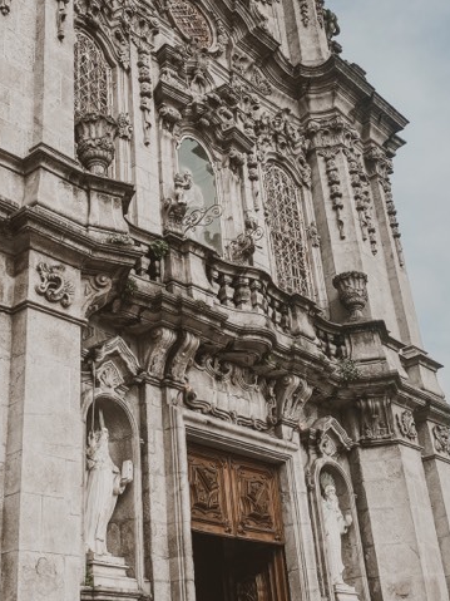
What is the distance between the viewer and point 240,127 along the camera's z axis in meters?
16.6

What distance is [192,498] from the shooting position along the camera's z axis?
11.8 meters

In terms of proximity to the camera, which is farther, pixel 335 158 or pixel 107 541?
pixel 335 158

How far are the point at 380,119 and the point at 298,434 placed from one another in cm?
973

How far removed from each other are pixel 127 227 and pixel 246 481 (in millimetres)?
4361

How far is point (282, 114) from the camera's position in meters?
18.5

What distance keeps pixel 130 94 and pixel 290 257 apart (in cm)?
479

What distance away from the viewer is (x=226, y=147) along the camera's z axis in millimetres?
16158

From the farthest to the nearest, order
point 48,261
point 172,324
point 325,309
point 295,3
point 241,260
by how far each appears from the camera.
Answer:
point 295,3
point 325,309
point 241,260
point 172,324
point 48,261

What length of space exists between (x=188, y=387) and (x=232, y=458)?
1.53 metres

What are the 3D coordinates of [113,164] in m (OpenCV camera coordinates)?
(-1.77, -2.14, 13.29)

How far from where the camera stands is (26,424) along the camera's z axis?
346 inches

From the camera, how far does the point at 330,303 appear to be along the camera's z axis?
17.2 m

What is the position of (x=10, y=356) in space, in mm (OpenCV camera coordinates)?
(-2353, 618, 9225)

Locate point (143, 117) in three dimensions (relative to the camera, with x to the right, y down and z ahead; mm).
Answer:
(-1372, -3082, 14139)

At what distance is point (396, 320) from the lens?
1842cm

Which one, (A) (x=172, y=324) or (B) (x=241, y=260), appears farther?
(B) (x=241, y=260)

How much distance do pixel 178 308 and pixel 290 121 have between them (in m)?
8.51

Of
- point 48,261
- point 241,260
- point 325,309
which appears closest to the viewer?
point 48,261

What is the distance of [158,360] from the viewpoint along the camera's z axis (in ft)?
37.9

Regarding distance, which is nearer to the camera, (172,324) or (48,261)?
(48,261)

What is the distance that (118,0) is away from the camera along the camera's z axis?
48.5 ft

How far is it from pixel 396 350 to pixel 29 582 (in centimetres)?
1066
